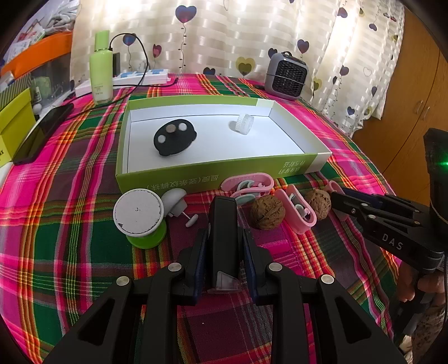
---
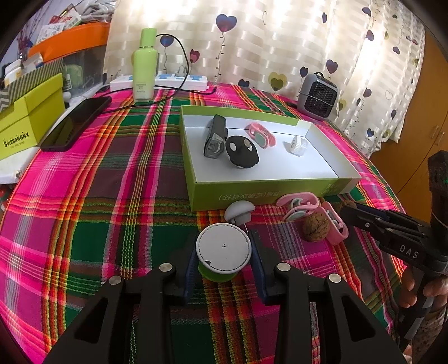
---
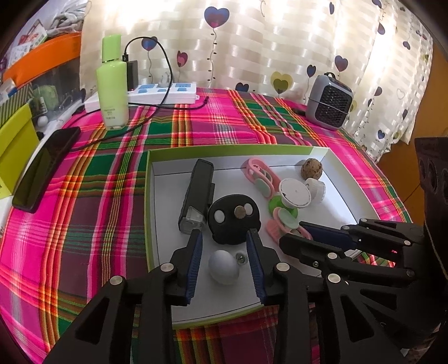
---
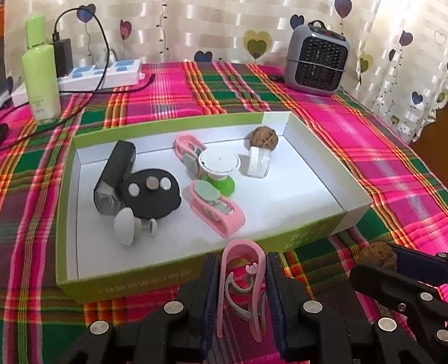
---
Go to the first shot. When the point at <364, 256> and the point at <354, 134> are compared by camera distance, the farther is the point at <354, 134>.
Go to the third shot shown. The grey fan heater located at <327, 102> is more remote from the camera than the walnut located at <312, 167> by 116 mm.
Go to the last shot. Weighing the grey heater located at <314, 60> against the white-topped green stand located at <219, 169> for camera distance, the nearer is the white-topped green stand.
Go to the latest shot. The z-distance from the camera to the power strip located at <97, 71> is 353 mm.
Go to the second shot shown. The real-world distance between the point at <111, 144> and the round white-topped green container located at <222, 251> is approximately 194 mm.
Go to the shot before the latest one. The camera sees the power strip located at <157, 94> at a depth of 277 mm.
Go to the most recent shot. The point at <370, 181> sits 259 mm from the camera.
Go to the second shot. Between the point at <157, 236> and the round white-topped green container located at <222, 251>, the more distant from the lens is the point at <157, 236>.
